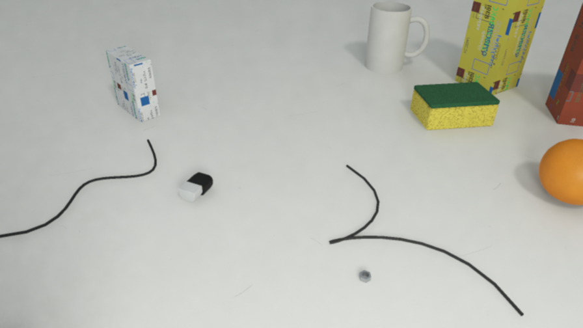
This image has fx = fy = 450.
### From this vantage point, how far off is the sponge seen at 453,105? Reply in plain English.
I'd say 60.6 centimeters.

### whether the spot at pixel 97,105 is farther from the viewer than the spot at pixel 385,151
Reply YES or NO.
YES

### i need the depth for the spot at pixel 108,166
Reply in plain English.
Roughly 54.0 centimeters.

### Estimate depth: the mug seen at 391,36. Reply in plain English.
Approximately 75.1 centimeters.

### Taking 34 centimeters as the threshold, is the spot at pixel 509,13 beyond it from the camera? Reply YES or NO.
YES

### What's the camera's distance to the spot at pixel 577,45? Reply in plain English.
Roughly 60.8 centimeters from the viewpoint.

### distance from camera to the spot at pixel 500,90? Reply in plain English.
The camera is 72.5 centimeters from the spot at pixel 500,90.

### Is the camera more than 43 centimeters away from the spot at pixel 512,30? Reply YES or NO.
YES

